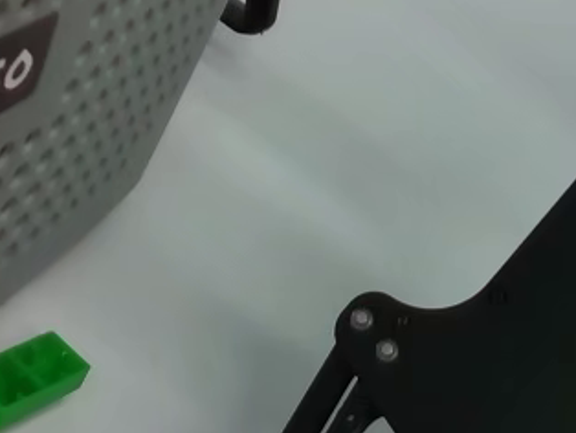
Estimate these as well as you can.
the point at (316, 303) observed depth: 398 millimetres.
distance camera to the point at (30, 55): 235 millimetres.
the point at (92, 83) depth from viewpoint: 276 millimetres.
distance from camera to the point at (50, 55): 243 millimetres.
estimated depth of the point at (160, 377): 336 millimetres.
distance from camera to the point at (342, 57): 568 millimetres.
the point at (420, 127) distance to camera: 547 millimetres.
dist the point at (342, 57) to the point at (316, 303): 203 millimetres.
